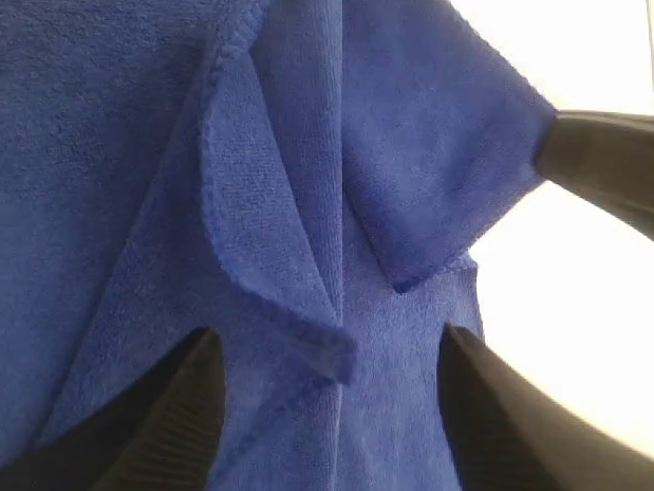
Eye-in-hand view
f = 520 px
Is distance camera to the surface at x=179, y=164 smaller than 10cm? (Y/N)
N
